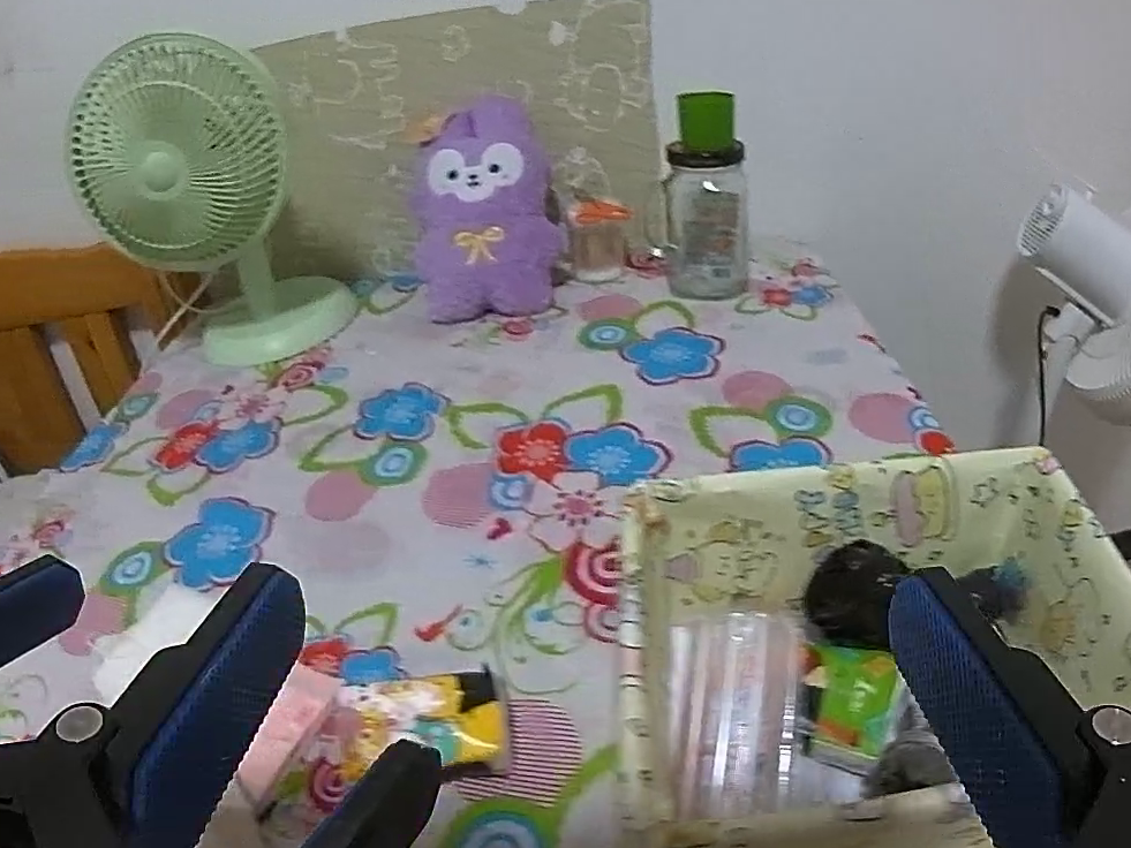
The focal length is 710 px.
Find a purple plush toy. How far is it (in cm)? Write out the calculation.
Location: (488, 249)
Endpoints: (415, 214), (546, 201)
Apparent size = √((546 - 415)² + (214 - 201)²) = 132 px
True size ≈ 12.5 cm
Depth = focal length · true size / apparent size = 710 · 12.5 / 132 = 67.2 cm
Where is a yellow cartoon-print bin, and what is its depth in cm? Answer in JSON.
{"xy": [706, 545], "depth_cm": 29.3}
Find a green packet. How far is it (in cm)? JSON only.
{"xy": [860, 686], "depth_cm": 25.4}
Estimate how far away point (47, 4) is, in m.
0.574
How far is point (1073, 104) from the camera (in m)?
0.680
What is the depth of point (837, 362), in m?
0.541
